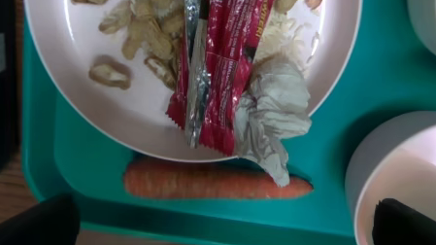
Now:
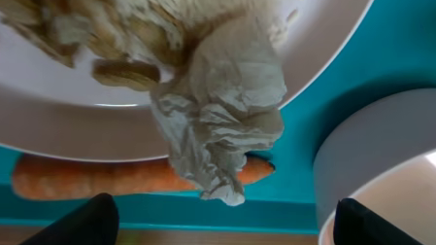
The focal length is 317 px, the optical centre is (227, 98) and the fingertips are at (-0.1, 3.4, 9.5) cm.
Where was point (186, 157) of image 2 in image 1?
[247, 141]
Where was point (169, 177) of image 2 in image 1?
[231, 181]
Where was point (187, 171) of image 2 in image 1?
[249, 150]
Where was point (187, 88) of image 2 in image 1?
[248, 94]
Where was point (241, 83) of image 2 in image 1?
[280, 86]
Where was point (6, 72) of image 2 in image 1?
[134, 99]
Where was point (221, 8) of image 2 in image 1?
[266, 54]
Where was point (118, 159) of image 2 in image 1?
[197, 160]
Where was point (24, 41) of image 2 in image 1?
[153, 76]
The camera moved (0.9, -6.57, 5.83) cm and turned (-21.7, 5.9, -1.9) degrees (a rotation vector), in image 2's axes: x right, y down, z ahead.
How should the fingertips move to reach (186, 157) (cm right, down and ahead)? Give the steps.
Same point in image 1: (247, 141)
Lens distortion: small
Without the rotation = (247, 141) rotated by (21.7, -5.9, 1.9) degrees = (215, 19)
Disparity in y = 19 - 157 = -138 px
Pixels from centre = 19 - 98 = -79 px
Depth = (focal length * move down - pixels from centre * move ahead) / disparity = (317 * (-6.57) - (-79) * 5.83) / (-138) = (-2082.69 - (-460.57)) / (-138) = -1622.12 / (-138) = 11.8 cm
Right of the camera = (x - centre x) * depth / focal length = (186 - 227) * 11.8 / 317 = -1.5 cm
Down from the camera = (y - centre y) * depth / focal length = (157 - 98) * 11.8 / 317 = 2.2 cm
From the fingertips = (right, down, depth) - fingertips = (-1.5, 2.2, 11.8) - (-0.1, 3.4, 9.5) = (-1.4, -1.2, 2.3) cm
Would the fingertips close on that exact spot? no
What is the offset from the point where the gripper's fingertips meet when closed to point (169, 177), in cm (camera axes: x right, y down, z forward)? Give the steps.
Same point in image 1: (231, 181)
Lens distortion: small
Without the rotation = (231, 181) rotated by (21.7, -5.9, 1.9) degrees = (197, 58)
Disparity in y = 58 - 177 = -119 px
Pixels from centre = 58 - 98 = -40 px
Depth = (focal length * move down - pixels from centre * move ahead) / disparity = (317 * (-6.57) - (-40) * 5.83) / (-119) = (-2082.69 - (-233.2)) / (-119) = -1849.49 / (-119) = 15.5 cm
Right of the camera = (x - centre x) * depth / focal length = (169 - 227) * 15.5 / 317 = -2.8 cm
Down from the camera = (y - centre y) * depth / focal length = (177 - 98) * 15.5 / 317 = 3.9 cm
From the fingertips = (right, down, depth) - fingertips = (-2.8, 3.9, 15.5) - (-0.1, 3.4, 9.5) = (-2.7, 0.5, 6.0) cm
Would the fingertips close on that exact spot? no
